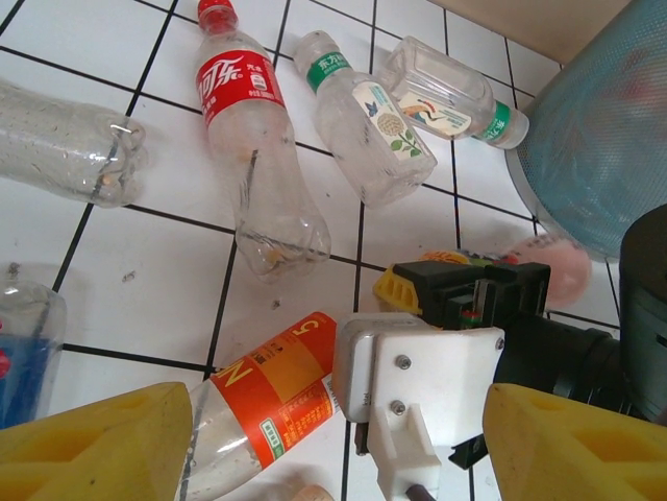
Side offset from my fingertips to the orange-label bottle? Answer in a sentence.
Measured sideways from the fingers, the position of the orange-label bottle is 3.1 cm to the left.

fingertips to the orange-label bottle, forward component along the tool axis only? Answer in a sentence.
In the pointing direction, the distance still to close between the jaws and the orange-label bottle is 9.2 cm.

